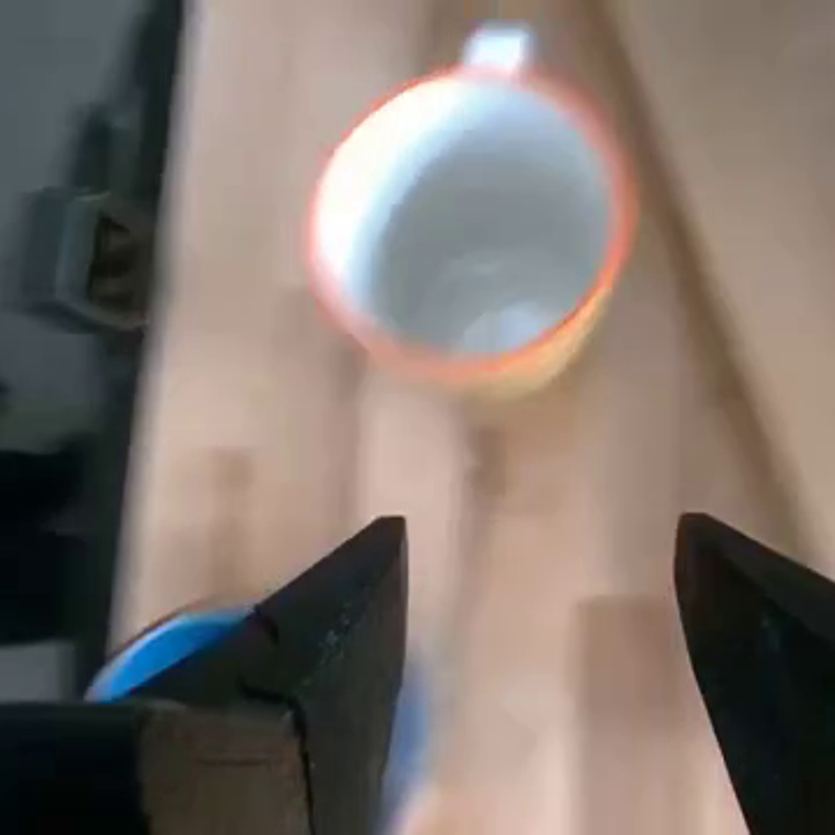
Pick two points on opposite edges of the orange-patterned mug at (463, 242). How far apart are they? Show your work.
True size ~ 8.6 cm
Endpoints: (351, 332), (606, 128)
Apparent size = sqrt((606 - 351)**2 + (332 - 128)**2) = 327 px
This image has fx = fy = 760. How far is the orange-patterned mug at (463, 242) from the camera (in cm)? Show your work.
Distance from the camera = focal length * true size / apparent size = 760 * 8.6 / 327 = 20.0 cm
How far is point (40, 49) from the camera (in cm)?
131.7
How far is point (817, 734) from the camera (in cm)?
7.1
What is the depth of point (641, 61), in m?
0.266
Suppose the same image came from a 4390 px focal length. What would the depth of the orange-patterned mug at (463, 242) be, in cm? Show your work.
Distance from the camera = focal length * true size / apparent size = 4390 * 8.6 / 327 = 115.5 cm
